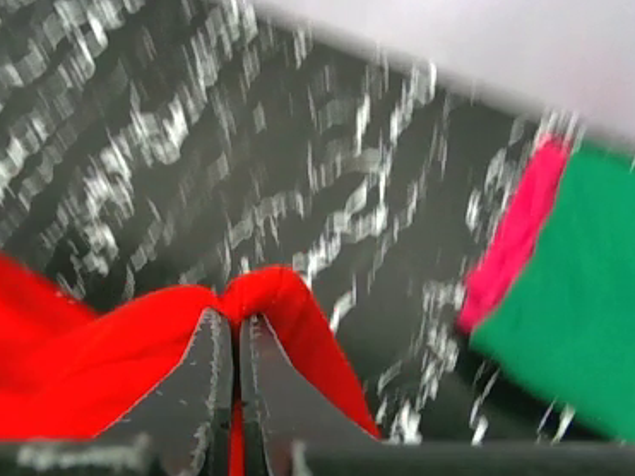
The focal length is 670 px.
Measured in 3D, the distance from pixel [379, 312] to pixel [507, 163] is 204 mm.
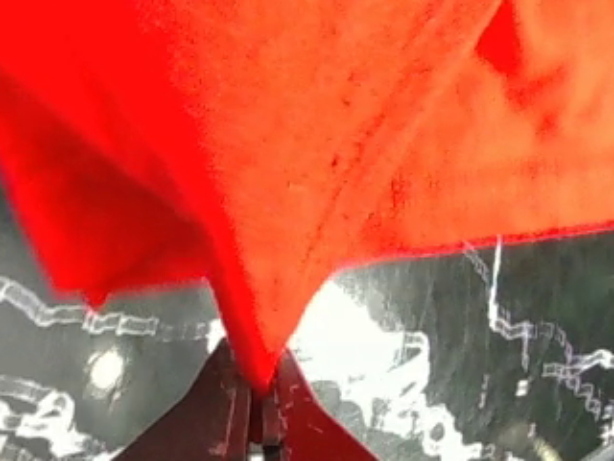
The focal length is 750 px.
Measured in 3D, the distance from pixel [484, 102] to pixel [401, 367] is 85 mm.
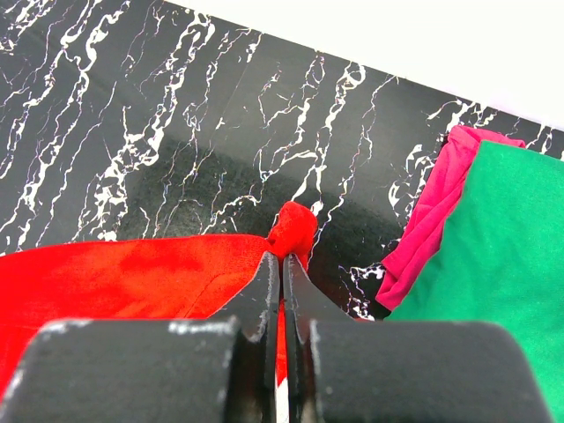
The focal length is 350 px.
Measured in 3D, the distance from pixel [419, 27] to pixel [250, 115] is 222 mm.
